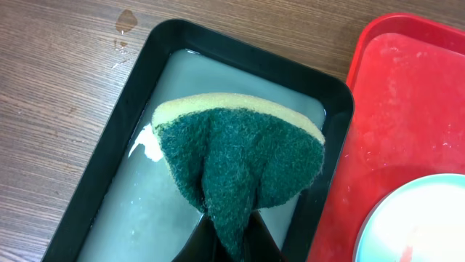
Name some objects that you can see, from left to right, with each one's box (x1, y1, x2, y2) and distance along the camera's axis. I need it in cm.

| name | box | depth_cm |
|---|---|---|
| black tray | [43, 20, 354, 262] | 22.2 |
| red tray | [308, 14, 465, 262] | 24.5 |
| white bowl | [354, 174, 465, 262] | 22.3 |

